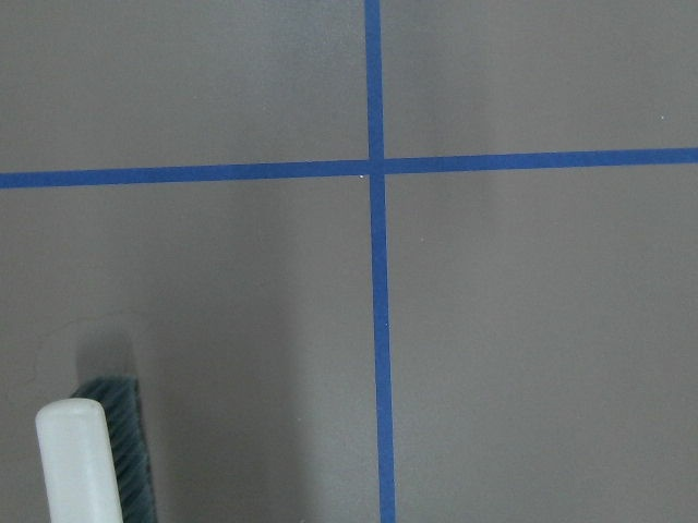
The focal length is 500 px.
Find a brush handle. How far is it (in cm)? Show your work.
Position in the image: (71, 425)
Endpoints: (44, 468), (112, 458)
Size in the image = √((112 − 44)² + (468 − 458)²) = 69 px
Actual size ≈ 3.5 cm
Depth = focal length × actual size ÷ size in the image = 500 × 3.5 ÷ 69 = 25.4 cm
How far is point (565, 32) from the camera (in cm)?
32.3
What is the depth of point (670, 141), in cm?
32.3
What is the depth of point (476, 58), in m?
0.324
